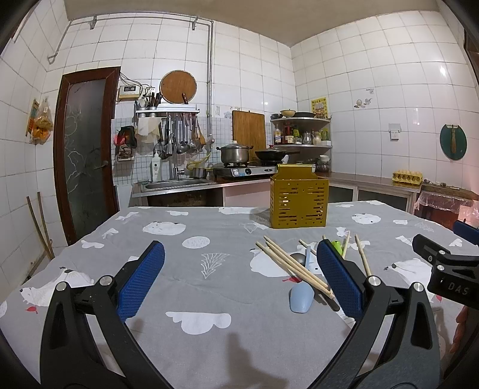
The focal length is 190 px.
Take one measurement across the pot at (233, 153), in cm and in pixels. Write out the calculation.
True span ≈ 20.5 cm
Edge pixels: (233, 140), (236, 163)
Span in pixels = √((236 - 233)² + (163 - 140)²) = 23 px
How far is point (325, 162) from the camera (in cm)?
202.1
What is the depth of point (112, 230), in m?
0.407
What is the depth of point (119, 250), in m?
0.318
